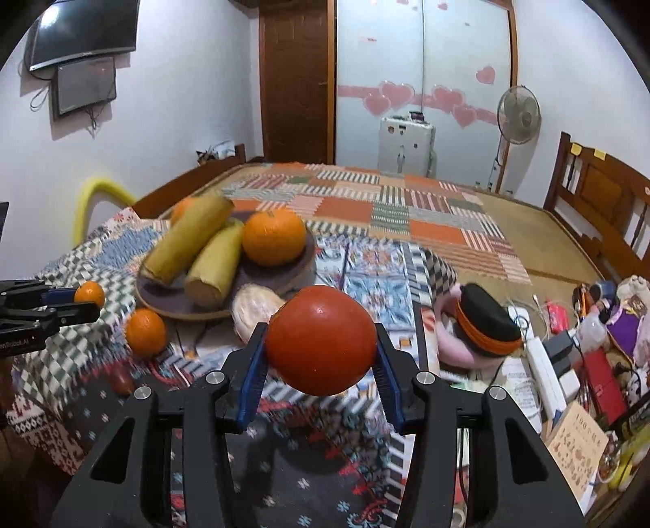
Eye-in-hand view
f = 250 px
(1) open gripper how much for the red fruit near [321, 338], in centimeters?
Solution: 4.3 centimeters or so.
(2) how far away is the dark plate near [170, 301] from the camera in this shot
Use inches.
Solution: About 7.8 inches from the camera.
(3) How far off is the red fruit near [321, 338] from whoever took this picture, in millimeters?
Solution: That's 88 millimeters.
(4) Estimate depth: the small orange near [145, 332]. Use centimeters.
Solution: The small orange near [145, 332] sits about 14.9 centimeters away.
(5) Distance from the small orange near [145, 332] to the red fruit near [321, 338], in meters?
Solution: Looks like 0.143 meters.
